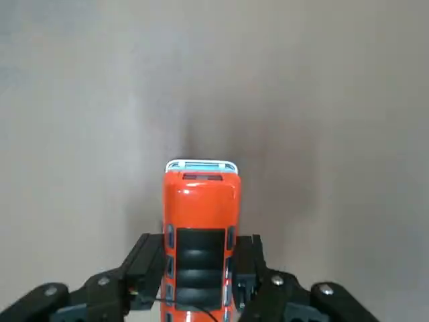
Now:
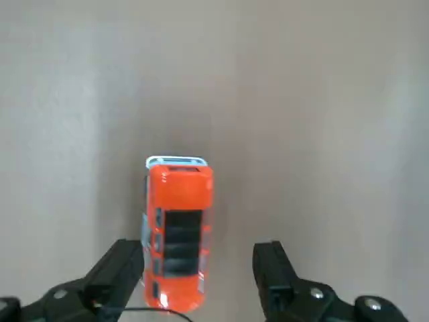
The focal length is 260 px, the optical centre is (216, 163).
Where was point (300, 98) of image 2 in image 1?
[378, 171]
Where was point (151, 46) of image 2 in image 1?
[198, 121]
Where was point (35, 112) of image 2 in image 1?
[78, 196]
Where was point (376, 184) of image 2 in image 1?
out of view
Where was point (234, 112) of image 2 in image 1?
[293, 190]
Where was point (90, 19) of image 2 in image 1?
[134, 96]
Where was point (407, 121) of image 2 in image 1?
out of view
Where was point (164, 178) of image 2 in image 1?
moved
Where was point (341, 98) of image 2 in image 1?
out of view
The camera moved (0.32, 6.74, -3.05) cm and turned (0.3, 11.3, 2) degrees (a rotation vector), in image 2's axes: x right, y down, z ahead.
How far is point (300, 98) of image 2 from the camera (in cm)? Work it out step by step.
Same point in image 1: (378, 171)
Lens distortion: small
Without the rotation = (378, 171) rotated by (-0.3, -11.3, -2) degrees = (314, 167)
Parallax in y = 167 - 98 = 69 px
Pixels from centre = 167 - 163 = 4 px
Depth = (focal length · move down - pixels from centre · move ahead) / parallax = (260 · 6.74 - 4 · (-3.05)) / 69 = (1752.4 - (-12.2)) / 69 = 1764.6 / 69 = 25.6 cm
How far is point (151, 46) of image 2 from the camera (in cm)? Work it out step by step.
Same point in image 1: (198, 121)
Lens distortion: small
Without the rotation = (198, 121) rotated by (-0.3, -11.3, -2) degrees = (144, 123)
Parallax in y = 123 - 46 = 77 px
Pixels from centre = 123 - 163 = -40 px
Depth = (focal length · move down - pixels from centre · move ahead) / parallax = (260 · 6.74 - (-40) · (-3.05)) / 77 = (1752.4 - 122) / 77 = 1630.4 / 77 = 21.2 cm
